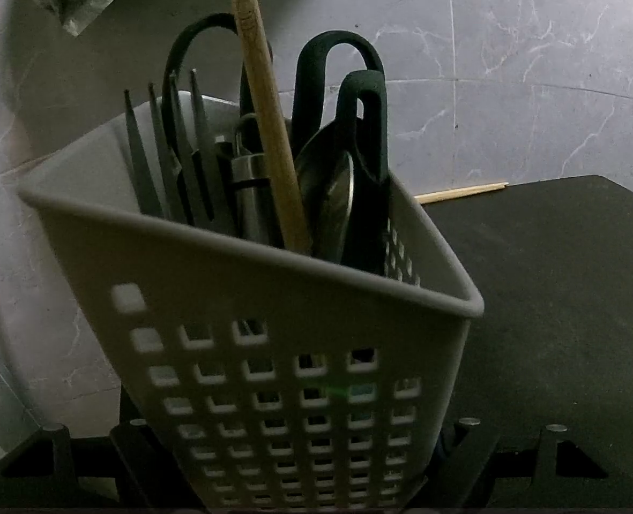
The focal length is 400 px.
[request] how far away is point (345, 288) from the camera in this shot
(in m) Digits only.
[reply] 0.061
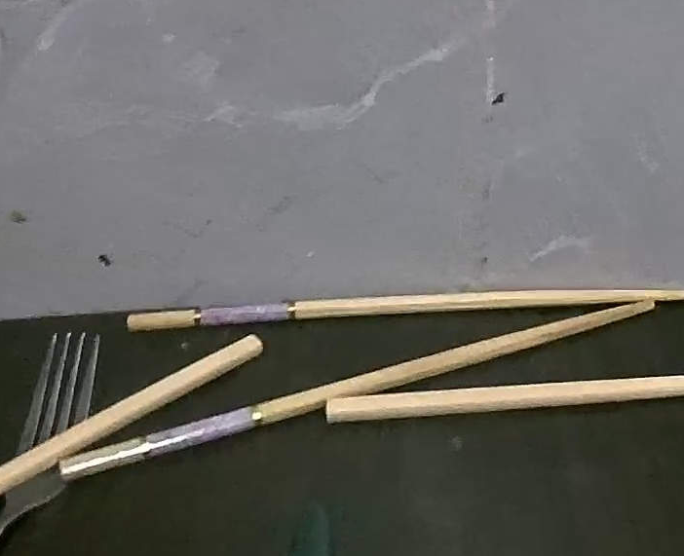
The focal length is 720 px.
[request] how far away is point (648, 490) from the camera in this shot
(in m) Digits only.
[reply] 0.203
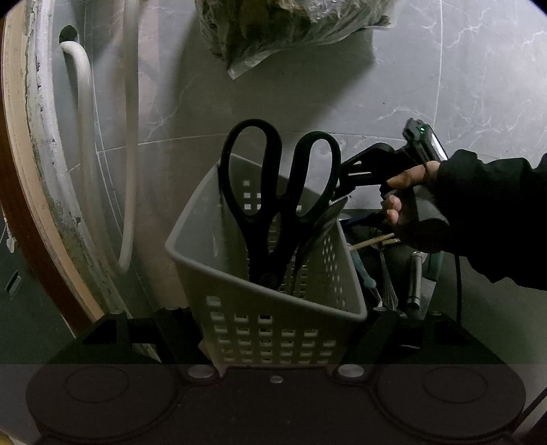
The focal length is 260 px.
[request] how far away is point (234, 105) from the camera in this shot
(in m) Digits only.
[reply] 0.345
